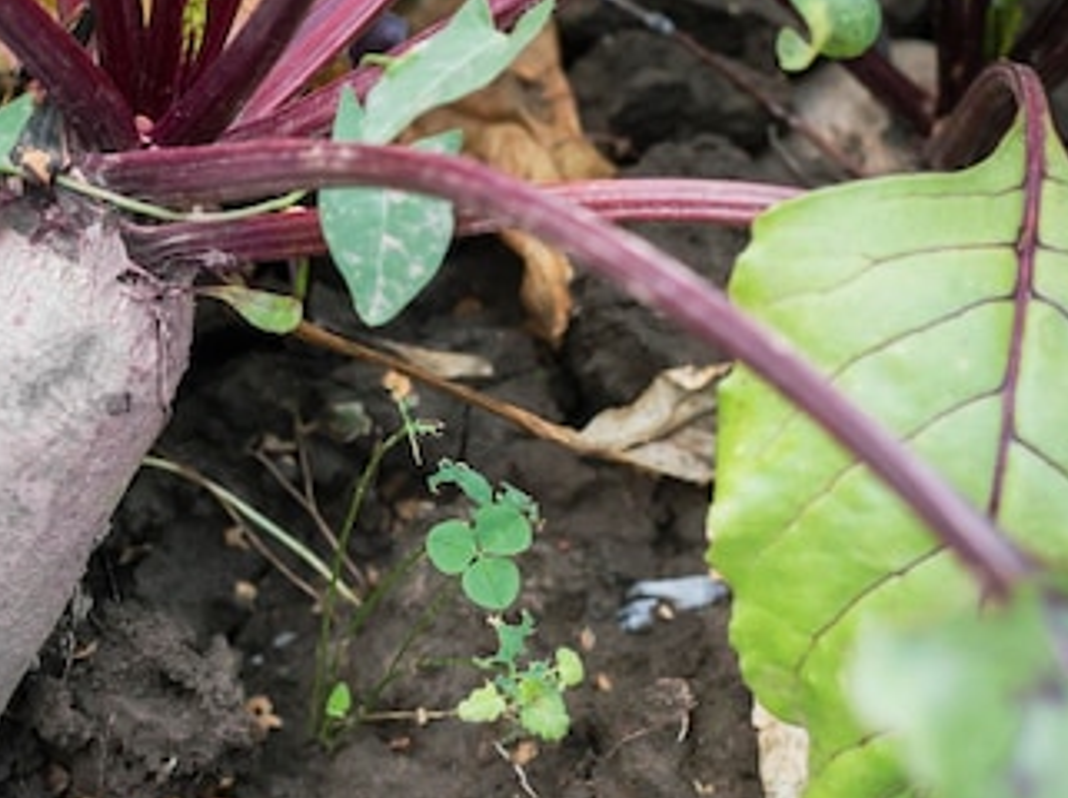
So how far away from us is the small weed at column 477, row 583 in this picture? No need to be exact. Say it as you would aloud.
six hundred fifty-eight millimetres
